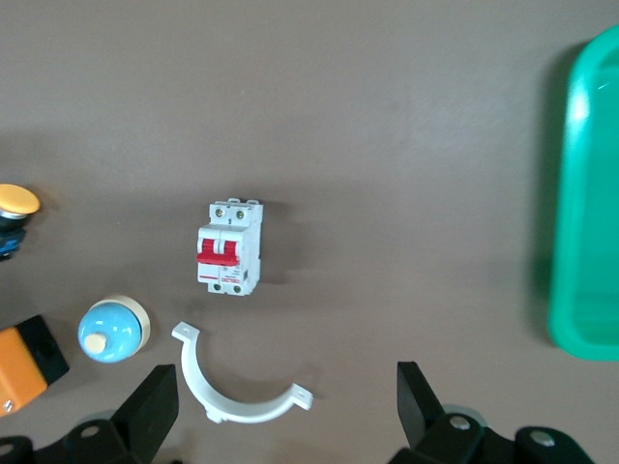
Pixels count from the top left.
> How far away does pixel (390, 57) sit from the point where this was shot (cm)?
Around 31.0 cm.
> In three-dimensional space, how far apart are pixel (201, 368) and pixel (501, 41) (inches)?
Around 16.0 in.
